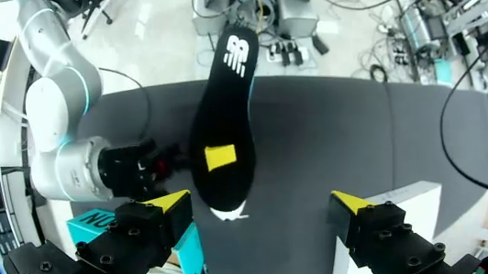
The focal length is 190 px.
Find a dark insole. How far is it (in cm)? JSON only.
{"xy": [221, 120], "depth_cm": 23.9}
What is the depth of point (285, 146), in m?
0.499
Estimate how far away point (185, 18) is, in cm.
132.8
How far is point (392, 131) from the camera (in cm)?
52.5
